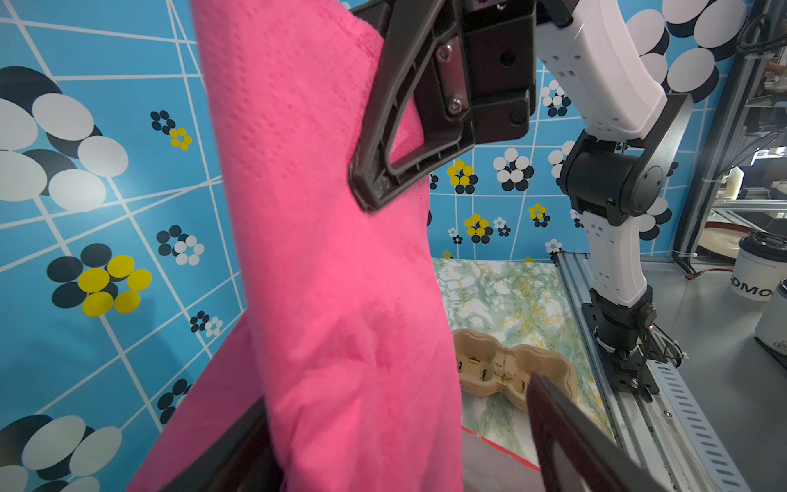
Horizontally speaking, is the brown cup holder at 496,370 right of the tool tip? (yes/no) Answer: yes
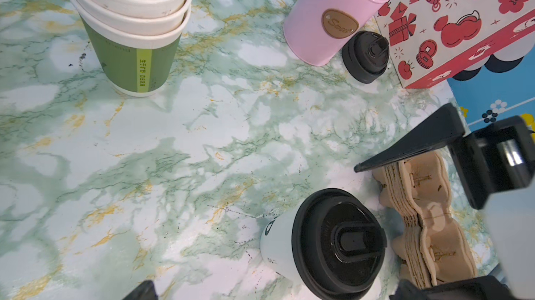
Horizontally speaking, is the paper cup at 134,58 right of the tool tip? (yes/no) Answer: no
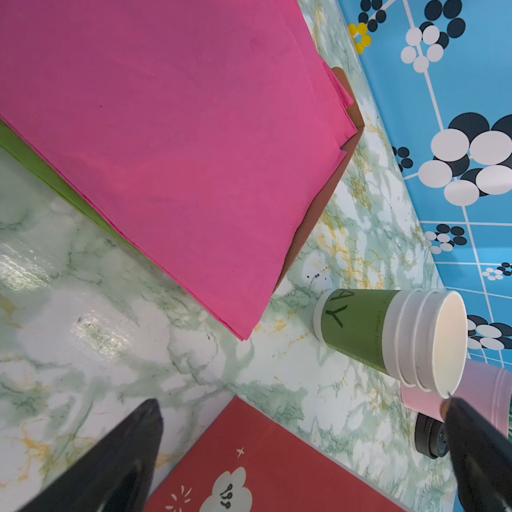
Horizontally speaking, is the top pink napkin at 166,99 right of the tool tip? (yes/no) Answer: no
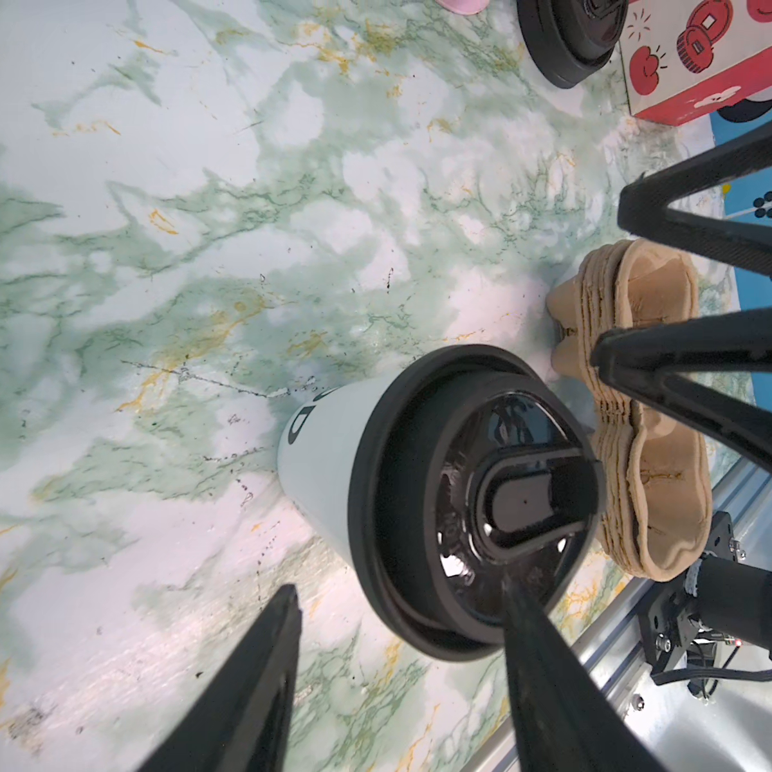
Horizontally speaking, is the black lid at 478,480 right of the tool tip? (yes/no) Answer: yes
